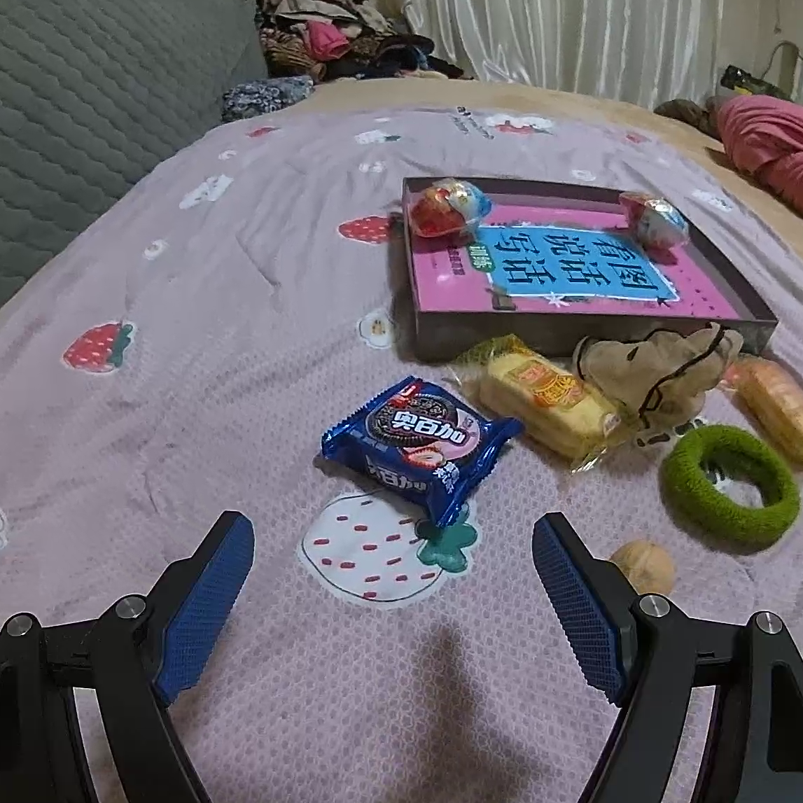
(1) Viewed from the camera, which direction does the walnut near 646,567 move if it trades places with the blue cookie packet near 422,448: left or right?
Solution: Left.
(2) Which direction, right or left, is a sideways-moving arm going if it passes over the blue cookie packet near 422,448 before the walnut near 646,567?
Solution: Right.
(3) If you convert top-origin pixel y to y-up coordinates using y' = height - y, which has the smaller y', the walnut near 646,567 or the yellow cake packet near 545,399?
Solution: The walnut.
